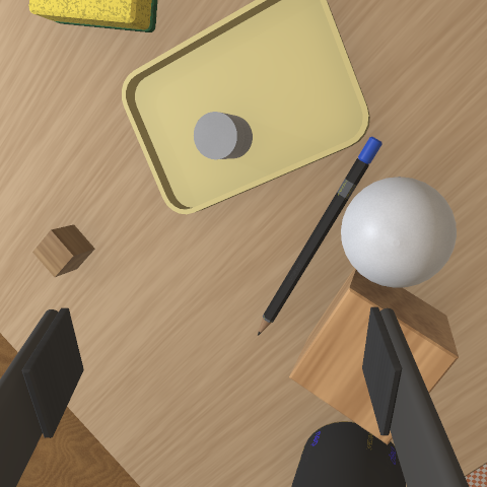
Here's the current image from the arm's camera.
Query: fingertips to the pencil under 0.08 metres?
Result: No.
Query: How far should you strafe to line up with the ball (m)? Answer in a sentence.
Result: That's 0.074 metres right.
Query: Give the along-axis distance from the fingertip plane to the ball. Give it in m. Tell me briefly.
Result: 0.088 metres along the approach axis.
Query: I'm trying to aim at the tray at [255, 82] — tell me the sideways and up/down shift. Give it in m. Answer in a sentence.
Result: 0.008 metres right and 0.038 metres up should do it.
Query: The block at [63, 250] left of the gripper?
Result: Yes.
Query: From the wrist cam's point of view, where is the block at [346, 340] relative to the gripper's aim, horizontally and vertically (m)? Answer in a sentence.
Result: Jog 0.052 metres right and 0.066 metres down.
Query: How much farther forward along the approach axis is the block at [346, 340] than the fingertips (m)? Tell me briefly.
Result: 0.076 metres more.
